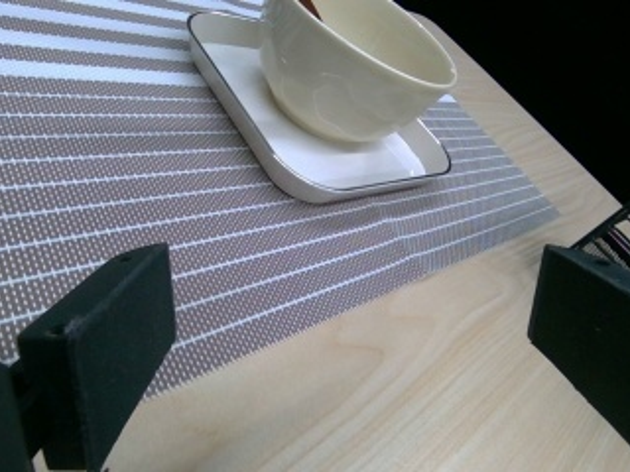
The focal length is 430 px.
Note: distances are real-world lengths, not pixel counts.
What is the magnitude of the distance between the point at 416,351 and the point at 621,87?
1086 mm

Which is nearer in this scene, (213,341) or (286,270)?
(213,341)

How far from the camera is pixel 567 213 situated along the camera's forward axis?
1.293 feet

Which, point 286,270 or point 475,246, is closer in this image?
point 286,270

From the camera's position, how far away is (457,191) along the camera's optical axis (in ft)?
1.026

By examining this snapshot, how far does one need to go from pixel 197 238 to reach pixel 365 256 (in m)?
0.086

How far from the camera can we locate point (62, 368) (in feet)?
0.197

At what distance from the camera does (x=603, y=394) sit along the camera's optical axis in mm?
78

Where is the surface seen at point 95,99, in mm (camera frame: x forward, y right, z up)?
(199, -103, 64)

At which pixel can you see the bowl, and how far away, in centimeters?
[351,67], 20.6 centimeters

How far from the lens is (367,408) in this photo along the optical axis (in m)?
0.164

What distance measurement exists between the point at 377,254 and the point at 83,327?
0.175 metres

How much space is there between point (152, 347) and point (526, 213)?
33.6cm

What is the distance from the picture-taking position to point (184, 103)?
0.748 ft

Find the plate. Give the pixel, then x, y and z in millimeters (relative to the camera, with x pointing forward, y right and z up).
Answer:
(331,162), at (254, 10, 44)

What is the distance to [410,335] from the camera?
200mm

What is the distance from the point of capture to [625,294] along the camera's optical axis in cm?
7.3

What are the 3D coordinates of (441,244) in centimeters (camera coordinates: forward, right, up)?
(26.0, 7.7, -0.5)

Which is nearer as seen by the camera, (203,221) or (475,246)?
(203,221)
